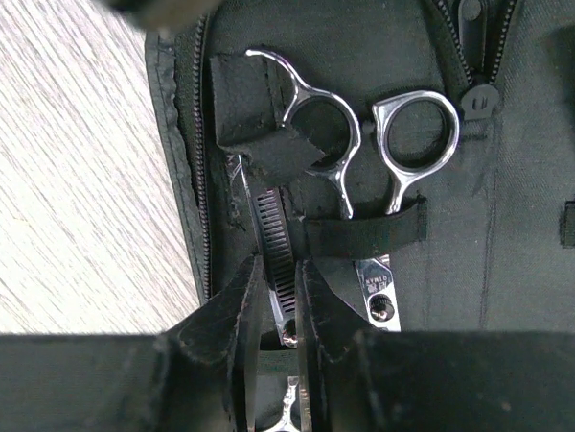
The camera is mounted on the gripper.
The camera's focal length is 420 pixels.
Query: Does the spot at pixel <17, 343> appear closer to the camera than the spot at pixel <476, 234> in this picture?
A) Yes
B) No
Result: A) Yes
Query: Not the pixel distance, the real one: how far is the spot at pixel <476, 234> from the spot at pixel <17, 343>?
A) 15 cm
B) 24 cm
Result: A) 15 cm
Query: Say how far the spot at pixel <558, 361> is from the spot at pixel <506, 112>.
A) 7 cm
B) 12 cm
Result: B) 12 cm
